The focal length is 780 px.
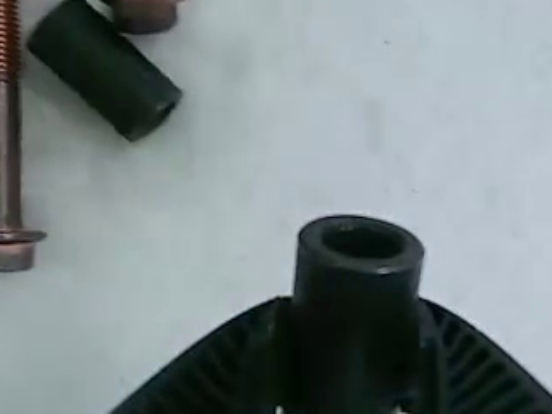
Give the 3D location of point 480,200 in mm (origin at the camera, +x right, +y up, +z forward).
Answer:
(56, 2, 209)

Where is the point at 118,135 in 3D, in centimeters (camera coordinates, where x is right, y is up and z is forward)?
(-4.0, 1.8, 20.7)

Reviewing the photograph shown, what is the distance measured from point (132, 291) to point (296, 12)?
8.4 centimetres

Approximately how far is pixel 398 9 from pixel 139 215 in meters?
0.087

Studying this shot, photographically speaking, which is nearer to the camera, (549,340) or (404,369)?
(404,369)

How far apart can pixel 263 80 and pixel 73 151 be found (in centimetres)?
5.1

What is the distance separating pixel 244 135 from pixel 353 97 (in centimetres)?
3.1

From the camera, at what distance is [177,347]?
0.679 ft

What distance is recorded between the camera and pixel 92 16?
0.642 feet

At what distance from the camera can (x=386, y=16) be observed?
0.208 m

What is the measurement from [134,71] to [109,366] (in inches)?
2.93

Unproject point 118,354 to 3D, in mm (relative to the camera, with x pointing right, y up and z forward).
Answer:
(-40, -38, 206)

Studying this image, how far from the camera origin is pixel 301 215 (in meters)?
0.208

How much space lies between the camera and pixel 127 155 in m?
0.207

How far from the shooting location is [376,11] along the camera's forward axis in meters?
0.207

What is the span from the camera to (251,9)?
20.7 cm

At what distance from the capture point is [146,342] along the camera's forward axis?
207mm

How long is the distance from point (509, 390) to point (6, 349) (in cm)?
14.3

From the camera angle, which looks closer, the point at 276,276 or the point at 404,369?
the point at 404,369

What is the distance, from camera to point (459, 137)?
0.683 feet
